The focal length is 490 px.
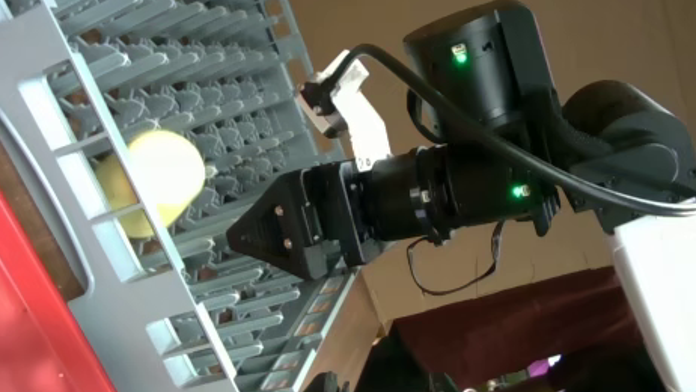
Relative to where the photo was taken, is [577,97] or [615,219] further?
[577,97]

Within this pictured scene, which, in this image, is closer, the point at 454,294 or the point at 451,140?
the point at 451,140

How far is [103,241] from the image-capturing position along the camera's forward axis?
1.186 feet

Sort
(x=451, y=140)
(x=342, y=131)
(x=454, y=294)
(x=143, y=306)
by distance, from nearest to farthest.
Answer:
(x=451, y=140) < (x=342, y=131) < (x=143, y=306) < (x=454, y=294)

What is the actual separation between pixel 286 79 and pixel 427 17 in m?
0.249

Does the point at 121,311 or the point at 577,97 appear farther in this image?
the point at 121,311

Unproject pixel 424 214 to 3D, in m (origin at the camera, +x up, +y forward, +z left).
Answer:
(-0.012, 0.300, -0.048)

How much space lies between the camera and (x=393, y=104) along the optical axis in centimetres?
84.7

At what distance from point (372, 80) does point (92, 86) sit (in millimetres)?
562

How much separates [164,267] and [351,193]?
0.158m

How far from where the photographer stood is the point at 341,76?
32.6 cm

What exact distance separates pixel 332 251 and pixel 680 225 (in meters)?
0.210

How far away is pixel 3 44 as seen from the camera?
1.089ft

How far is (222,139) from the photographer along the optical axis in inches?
24.50

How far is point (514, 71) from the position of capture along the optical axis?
0.852 feet

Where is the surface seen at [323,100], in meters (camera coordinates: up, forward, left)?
(0.062, 0.325, 0.015)

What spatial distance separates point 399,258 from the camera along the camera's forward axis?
976 millimetres

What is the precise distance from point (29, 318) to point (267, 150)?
1.350ft

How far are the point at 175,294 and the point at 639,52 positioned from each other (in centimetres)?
79.2

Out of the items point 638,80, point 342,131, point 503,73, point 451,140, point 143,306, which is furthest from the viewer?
point 638,80

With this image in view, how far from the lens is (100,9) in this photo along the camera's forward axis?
0.416 meters

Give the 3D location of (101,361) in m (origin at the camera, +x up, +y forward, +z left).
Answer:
(-0.128, 0.386, 0.190)

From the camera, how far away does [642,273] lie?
0.290m
